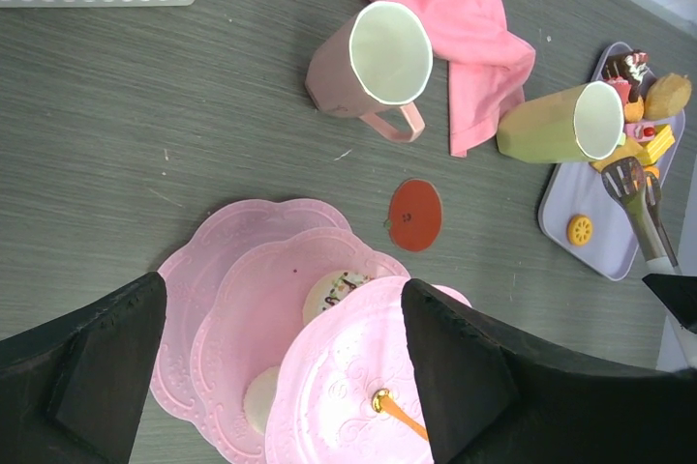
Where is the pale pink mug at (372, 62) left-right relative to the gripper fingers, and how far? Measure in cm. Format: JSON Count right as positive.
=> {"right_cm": 8.1}
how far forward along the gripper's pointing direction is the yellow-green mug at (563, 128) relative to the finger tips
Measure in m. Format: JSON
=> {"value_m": 0.287}
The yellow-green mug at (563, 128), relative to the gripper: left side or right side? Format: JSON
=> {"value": "right"}
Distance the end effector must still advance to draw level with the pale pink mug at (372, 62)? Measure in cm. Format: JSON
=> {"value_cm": 29.2}
